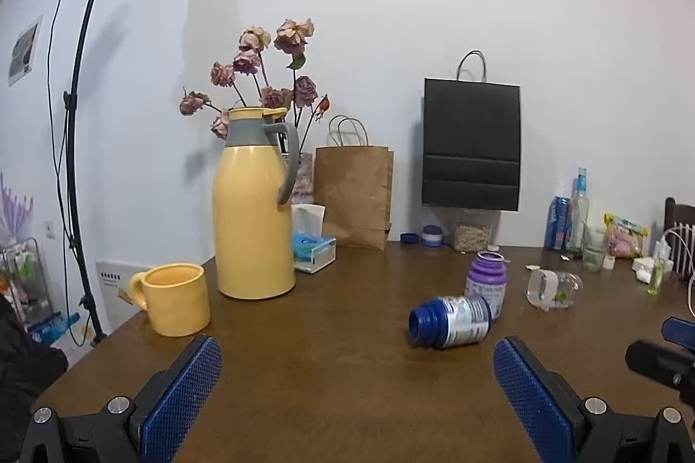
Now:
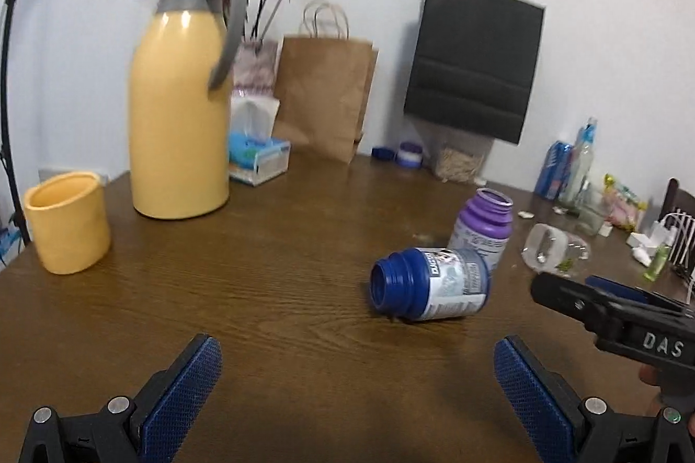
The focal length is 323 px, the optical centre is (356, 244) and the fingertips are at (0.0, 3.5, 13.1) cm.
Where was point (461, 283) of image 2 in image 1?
[469, 315]
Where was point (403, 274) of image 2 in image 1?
[430, 315]
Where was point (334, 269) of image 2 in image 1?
[381, 324]
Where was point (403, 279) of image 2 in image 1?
[430, 318]
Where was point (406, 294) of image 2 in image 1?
[432, 328]
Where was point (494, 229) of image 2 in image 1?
[494, 279]
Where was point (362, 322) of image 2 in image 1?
[403, 354]
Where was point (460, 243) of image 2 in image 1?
[471, 293]
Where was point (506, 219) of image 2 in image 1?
[502, 270]
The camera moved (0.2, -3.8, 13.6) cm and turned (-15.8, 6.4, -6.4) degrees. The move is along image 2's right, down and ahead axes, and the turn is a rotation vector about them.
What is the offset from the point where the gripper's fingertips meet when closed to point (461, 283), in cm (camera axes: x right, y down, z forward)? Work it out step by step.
Match in image 1: (469, 315)
Lens distortion: too large to triangulate
Estimated depth ≈ 25.8 cm
Right of the camera ≈ 8.8 cm
Down from the camera ≈ 3.3 cm
From the fingertips = (right, down, depth) - fingertips = (8.8, 3.3, 25.8) - (0.0, 3.5, 13.1) = (8.8, -0.2, 12.7) cm
Is that point where the fingertips would close? no
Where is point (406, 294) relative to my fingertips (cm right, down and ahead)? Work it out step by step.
Match in image 1: (432, 328)
Lens distortion: too large to triangulate
Estimated depth ≈ 25.1 cm
Right of the camera = (x - centre x) * depth / focal length = (406 - 356) * 25.1 / 323 = 3.9 cm
Down from the camera = (y - centre y) * depth / focal length = (294 - 244) * 25.1 / 323 = 3.9 cm
From the fingertips = (right, down, depth) - fingertips = (3.9, 3.9, 25.1) - (0.0, 3.5, 13.1) = (3.9, 0.4, 12.0) cm
Is that point where the fingertips would close? no
